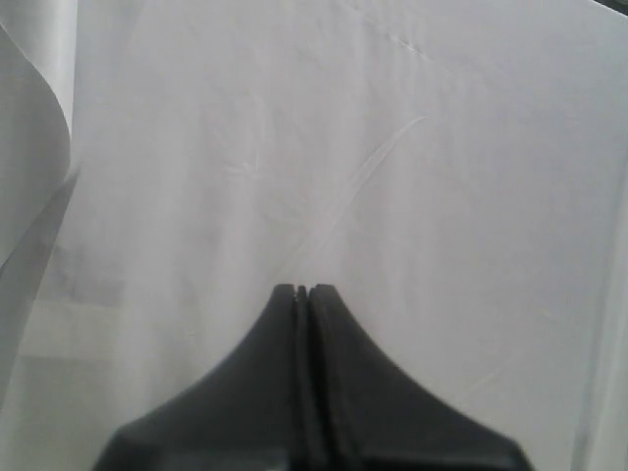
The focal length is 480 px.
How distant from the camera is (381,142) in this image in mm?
770

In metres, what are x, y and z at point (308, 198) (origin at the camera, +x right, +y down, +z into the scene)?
(-0.005, -0.023, 0.736)

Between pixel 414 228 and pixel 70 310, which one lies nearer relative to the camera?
pixel 70 310

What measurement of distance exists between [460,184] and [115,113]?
0.550 metres

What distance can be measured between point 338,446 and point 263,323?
0.144 ft

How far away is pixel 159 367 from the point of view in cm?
68.3

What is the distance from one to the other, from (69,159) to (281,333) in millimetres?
628

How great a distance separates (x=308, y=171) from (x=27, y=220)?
380 millimetres

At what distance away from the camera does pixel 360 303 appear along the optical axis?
77.8 cm

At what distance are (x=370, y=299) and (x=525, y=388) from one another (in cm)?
36.7

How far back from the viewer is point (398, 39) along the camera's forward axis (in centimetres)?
76.7

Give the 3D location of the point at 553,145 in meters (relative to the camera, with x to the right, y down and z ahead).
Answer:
(0.436, -0.123, 0.879)

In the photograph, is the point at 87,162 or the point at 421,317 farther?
the point at 421,317

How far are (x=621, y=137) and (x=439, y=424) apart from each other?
1.056 meters

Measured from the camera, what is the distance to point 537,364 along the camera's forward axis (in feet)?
2.961

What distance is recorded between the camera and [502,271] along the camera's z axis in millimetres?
864

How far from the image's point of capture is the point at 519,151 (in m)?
0.856

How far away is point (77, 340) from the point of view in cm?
64.7

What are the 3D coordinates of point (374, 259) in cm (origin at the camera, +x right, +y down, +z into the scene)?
(10.0, 7.4, 78.0)

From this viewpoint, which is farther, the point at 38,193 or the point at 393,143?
the point at 393,143

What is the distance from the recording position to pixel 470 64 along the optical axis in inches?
31.96
